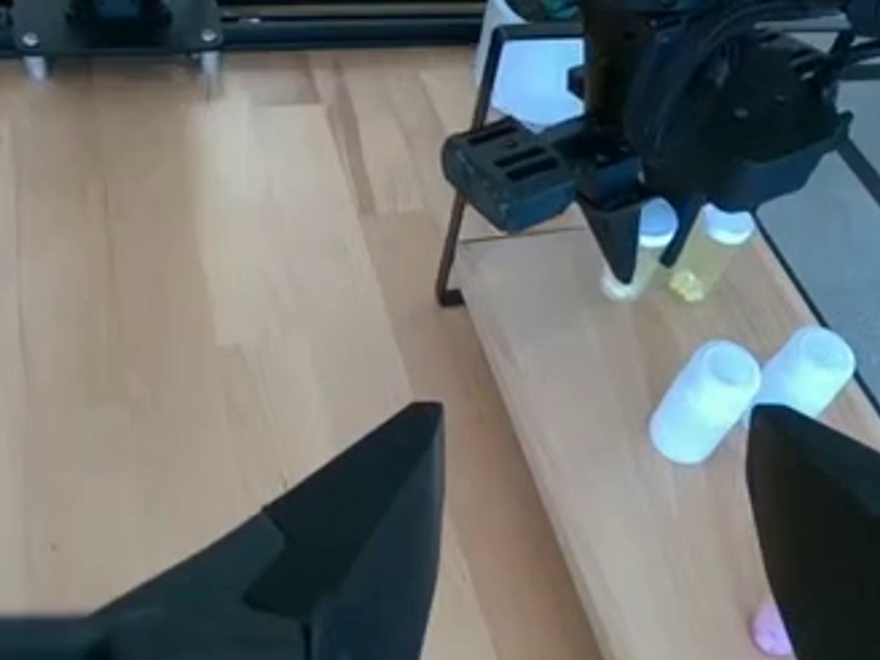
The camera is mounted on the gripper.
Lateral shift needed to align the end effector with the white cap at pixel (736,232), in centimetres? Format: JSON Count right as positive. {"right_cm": 10.5}
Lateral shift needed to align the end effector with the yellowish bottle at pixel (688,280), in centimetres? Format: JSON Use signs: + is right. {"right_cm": 8.8}
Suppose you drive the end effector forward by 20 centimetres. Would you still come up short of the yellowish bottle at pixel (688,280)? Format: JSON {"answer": true}
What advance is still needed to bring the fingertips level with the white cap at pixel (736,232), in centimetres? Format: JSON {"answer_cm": 33.7}
